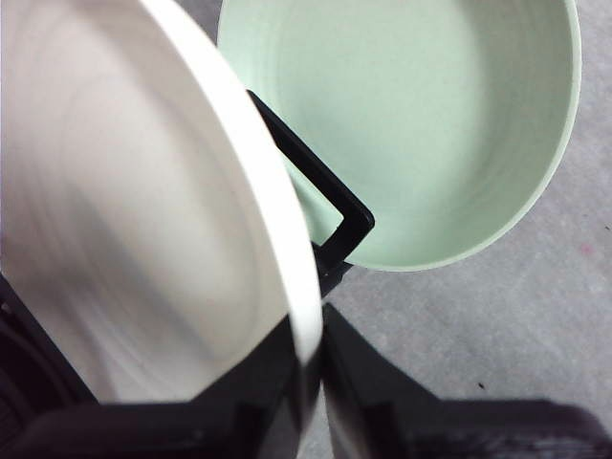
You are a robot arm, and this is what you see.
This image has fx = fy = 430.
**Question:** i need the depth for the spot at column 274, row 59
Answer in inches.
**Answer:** The camera is 10.1 inches from the spot at column 274, row 59.

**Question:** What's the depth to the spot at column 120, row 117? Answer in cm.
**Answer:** About 14.3 centimetres.

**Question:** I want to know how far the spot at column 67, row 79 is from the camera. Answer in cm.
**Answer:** It's 14.8 centimetres away.

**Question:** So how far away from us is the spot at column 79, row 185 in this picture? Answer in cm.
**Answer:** It's about 16.9 centimetres away.

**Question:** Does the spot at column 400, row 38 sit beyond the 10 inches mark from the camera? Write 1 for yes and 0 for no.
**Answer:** 0

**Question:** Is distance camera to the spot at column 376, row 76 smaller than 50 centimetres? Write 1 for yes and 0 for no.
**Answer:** 1

